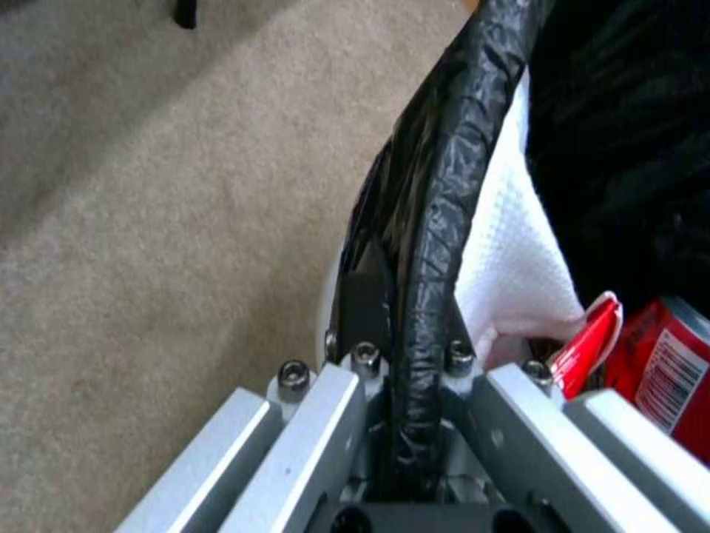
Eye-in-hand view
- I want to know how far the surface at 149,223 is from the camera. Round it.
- The surface at 149,223 sits about 15 in away.
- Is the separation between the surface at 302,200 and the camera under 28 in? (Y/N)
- Y
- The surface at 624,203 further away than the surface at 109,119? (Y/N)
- N
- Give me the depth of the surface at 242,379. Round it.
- Estimated at 15 in.
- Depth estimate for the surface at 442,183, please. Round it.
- I'd estimate 3 in.
